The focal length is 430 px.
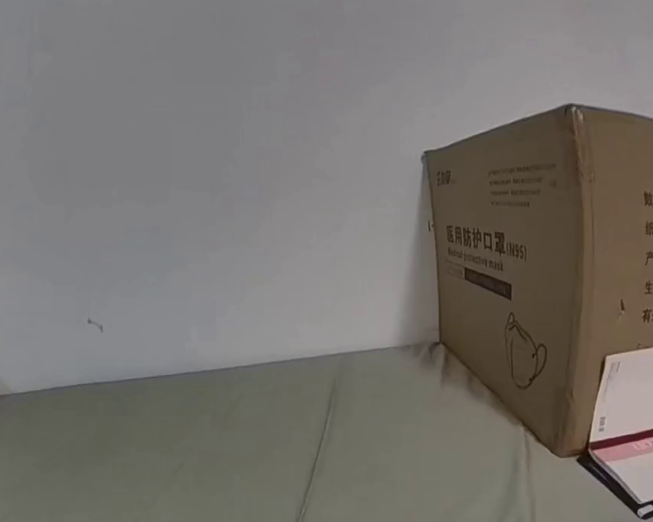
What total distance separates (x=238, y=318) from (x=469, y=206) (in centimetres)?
62.2

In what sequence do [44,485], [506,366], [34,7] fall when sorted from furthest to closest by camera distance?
[34,7] → [506,366] → [44,485]

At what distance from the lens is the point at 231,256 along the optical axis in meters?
1.072

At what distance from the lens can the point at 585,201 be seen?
1.717ft

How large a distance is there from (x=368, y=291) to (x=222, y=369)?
0.430m

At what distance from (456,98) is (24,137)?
1.155 m

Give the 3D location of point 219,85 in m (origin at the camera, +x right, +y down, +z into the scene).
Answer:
(-0.245, -0.453, 1.027)

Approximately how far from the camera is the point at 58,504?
0.479m

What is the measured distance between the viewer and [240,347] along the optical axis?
1097 millimetres

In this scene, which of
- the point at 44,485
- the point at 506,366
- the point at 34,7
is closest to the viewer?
the point at 44,485

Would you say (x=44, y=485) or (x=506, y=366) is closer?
(x=44, y=485)

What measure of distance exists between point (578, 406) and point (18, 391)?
1.391 metres

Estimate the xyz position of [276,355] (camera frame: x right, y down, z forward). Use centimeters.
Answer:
(-12.9, 24.8, 111.1)

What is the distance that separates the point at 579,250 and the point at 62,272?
1148mm

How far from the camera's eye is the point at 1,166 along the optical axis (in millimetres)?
955

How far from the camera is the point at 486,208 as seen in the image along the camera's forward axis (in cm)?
81.4

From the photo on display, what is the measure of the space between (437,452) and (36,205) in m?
1.116

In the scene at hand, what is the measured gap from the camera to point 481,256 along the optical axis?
85.9 centimetres

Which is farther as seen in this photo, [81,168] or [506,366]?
[81,168]

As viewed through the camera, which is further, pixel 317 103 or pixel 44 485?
pixel 317 103

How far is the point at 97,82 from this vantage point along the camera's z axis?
0.979m

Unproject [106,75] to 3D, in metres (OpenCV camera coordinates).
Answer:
(-0.536, -0.517, 0.981)

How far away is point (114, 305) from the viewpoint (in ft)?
3.409
